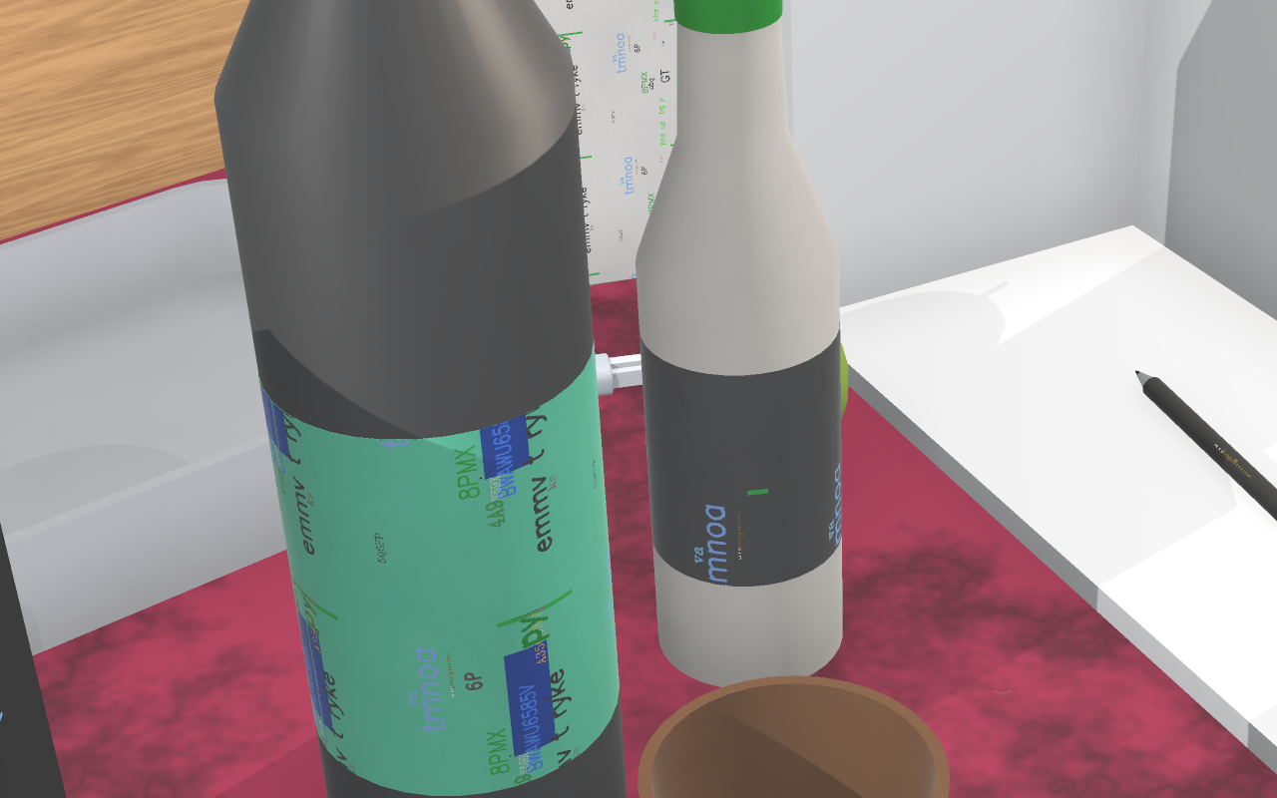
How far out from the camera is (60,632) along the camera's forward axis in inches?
29.83

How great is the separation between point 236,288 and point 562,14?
0.615ft

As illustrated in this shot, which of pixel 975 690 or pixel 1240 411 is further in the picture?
pixel 1240 411

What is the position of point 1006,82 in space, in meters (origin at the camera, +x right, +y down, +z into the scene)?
(0.143, -0.123, 0.890)

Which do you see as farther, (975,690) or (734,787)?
(975,690)

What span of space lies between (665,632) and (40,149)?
0.43 metres

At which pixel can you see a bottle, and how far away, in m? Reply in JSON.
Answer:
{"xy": [740, 367], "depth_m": 0.659}

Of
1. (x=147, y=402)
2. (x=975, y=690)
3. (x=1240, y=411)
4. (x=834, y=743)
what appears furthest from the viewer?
(x=147, y=402)

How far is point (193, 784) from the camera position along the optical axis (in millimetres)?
695

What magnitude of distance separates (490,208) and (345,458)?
3.06 inches

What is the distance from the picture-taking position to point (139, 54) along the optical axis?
102.2cm

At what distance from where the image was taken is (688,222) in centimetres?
64.8

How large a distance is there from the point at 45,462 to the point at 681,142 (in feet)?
1.06

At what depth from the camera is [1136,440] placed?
2.666ft

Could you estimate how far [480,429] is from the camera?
56.6 centimetres

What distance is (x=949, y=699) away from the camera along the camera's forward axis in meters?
0.71

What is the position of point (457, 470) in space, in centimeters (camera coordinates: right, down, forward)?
(-4.5, 1.8, 57.0)

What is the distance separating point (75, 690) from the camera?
738mm
